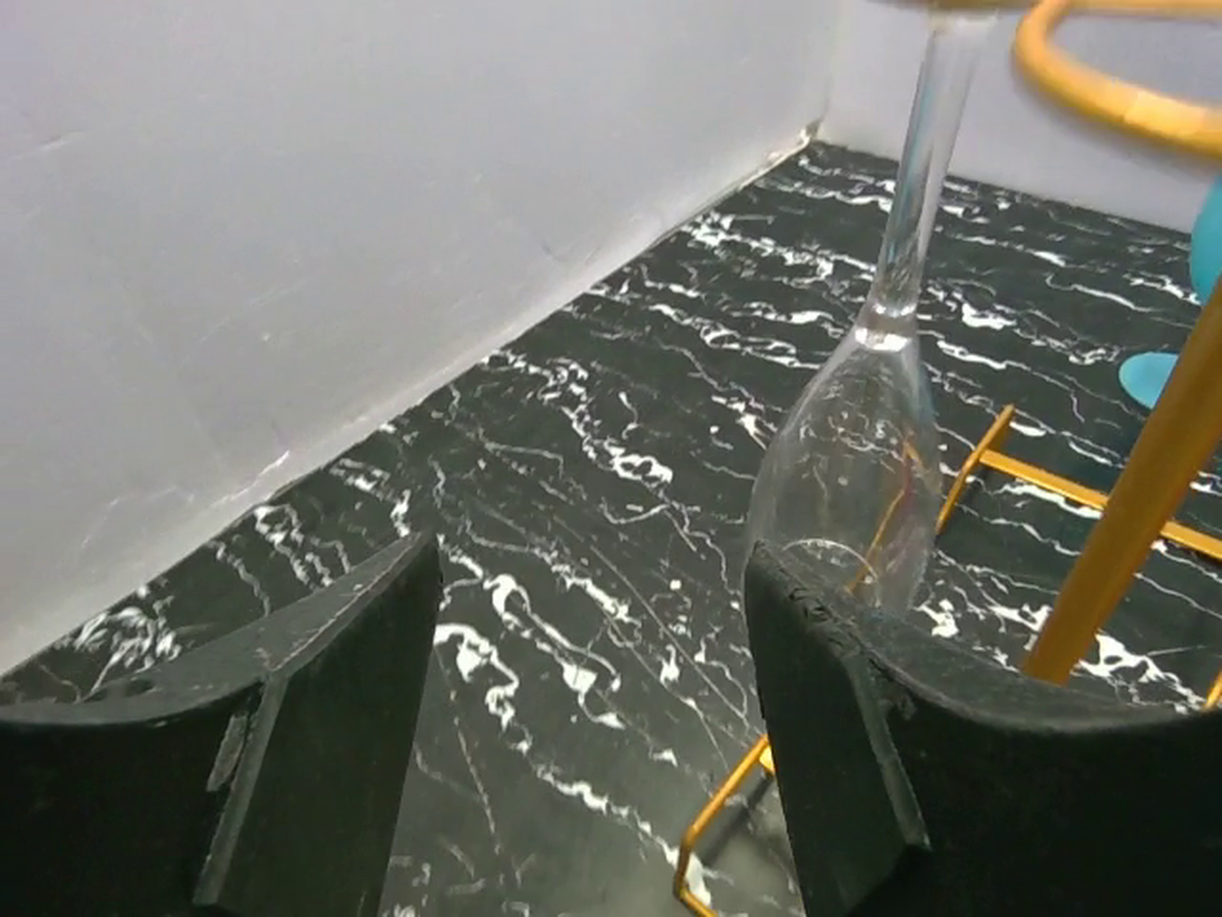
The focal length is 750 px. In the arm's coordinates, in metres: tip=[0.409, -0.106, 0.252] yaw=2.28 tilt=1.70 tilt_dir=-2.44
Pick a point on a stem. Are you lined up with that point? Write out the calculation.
Stem: pixel (957, 37)
Where the gripper would land, going straight down: below the picture
Error right in the picture ≈ 0.062 m
Error up in the picture ≈ 0.030 m
Picture right, in the arm's axes = (cos(yaw), sin(yaw)) = (cos(2.28), sin(2.28)) = (-0.651, 0.759)
Picture up, in the arm's axes = (-sin(yaw), cos(yaw)) = (-0.759, -0.651)
Move = error right × picture right + error up × picture up = 0.062 × (-0.651, 0.759) + 0.030 × (-0.759, -0.651) = (-0.063, 0.028) m
Target = tip + move = (0.409, -0.106) + (-0.063, 0.028) = (0.346, -0.078) m
Distance to move = √((-0.063)² + 0.028²) = 0.069 m
Lined up (within 0.02 m)? 0.069 ≥ 0.02, so no
